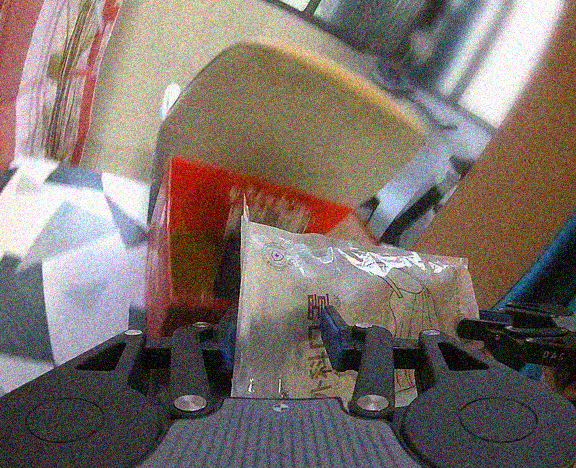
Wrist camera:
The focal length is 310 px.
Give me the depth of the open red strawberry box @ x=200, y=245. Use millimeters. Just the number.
424

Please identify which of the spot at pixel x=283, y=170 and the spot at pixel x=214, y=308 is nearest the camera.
spot at pixel x=214, y=308

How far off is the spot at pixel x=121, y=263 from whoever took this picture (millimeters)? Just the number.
345

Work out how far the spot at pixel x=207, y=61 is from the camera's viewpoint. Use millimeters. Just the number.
1346

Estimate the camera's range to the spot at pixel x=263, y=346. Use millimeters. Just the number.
140

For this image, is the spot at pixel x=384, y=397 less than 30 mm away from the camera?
no

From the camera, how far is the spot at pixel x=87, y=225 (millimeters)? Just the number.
357

